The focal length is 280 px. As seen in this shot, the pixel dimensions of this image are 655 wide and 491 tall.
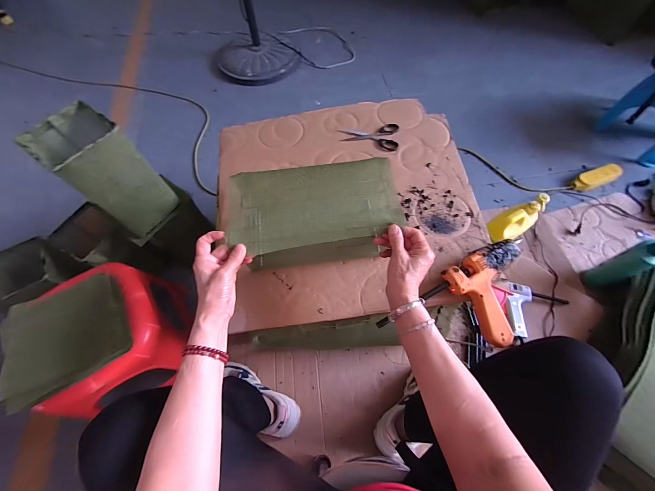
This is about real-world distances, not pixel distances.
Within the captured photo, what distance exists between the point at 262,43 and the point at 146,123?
69.7 centimetres

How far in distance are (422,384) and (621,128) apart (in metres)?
1.417

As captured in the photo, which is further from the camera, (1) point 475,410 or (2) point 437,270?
(2) point 437,270

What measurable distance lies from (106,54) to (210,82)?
966 mm

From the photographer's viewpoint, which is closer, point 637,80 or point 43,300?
point 43,300

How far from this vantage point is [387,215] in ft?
1.493

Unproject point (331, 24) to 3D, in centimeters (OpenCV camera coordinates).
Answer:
(2.3, -123.3, 156.0)

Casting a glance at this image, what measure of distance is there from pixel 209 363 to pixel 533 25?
87.86 inches

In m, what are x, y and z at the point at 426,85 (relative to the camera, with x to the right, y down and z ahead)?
(0.464, -0.752, 1.314)

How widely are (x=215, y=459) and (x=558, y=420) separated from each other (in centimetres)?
47.2

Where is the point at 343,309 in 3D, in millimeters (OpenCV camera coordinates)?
(31, 122, 531)

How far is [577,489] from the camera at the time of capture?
0.374 m

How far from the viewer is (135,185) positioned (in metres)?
0.635

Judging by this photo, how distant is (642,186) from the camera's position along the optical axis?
1013mm

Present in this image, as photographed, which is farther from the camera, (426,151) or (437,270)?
(426,151)

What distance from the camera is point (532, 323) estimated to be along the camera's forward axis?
823 mm

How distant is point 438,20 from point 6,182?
7.581 feet

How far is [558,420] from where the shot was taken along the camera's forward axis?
0.405m

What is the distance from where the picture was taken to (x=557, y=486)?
38.7 cm

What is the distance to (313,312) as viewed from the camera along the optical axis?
0.532 meters

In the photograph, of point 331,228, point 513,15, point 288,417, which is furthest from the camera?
point 513,15

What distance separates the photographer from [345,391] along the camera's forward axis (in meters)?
0.762

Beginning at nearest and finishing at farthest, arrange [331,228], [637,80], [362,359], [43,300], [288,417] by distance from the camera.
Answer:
1. [331,228]
2. [43,300]
3. [288,417]
4. [362,359]
5. [637,80]
